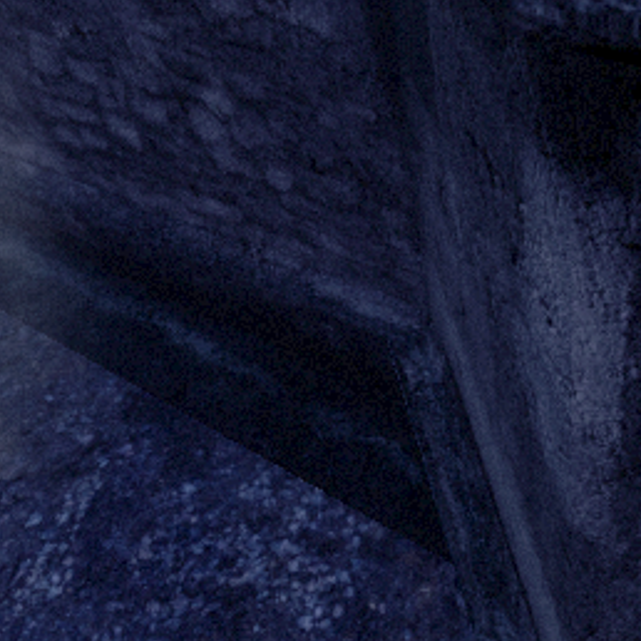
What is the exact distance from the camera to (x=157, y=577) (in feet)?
10.8

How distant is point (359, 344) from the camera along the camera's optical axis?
345 cm

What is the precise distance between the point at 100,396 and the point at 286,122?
5.80 ft

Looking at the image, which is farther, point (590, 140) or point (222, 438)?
point (222, 438)

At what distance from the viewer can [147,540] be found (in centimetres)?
340

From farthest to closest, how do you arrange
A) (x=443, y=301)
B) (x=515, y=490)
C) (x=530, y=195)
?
1. (x=443, y=301)
2. (x=515, y=490)
3. (x=530, y=195)

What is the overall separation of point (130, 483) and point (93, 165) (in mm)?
1535

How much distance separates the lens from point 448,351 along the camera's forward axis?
2.77m

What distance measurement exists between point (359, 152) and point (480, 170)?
1284 mm

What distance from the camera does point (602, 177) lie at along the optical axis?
89cm

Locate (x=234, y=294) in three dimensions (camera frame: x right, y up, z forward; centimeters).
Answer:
(-38, 15, 383)

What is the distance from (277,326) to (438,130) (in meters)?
2.05

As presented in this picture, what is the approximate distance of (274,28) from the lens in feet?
8.13

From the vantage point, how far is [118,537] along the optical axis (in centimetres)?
344

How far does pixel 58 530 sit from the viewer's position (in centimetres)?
352

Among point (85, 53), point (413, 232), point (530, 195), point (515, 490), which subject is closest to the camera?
point (530, 195)

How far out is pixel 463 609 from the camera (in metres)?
2.95

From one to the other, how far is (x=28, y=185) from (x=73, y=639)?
2.41 m

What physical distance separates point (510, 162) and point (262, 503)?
2437 millimetres

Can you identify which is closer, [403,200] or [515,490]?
[515,490]

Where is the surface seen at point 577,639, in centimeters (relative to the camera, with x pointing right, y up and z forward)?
(51, -60, 170)

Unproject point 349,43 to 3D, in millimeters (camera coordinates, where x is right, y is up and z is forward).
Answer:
(86, 850, 2322)

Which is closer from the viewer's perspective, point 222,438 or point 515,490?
point 515,490
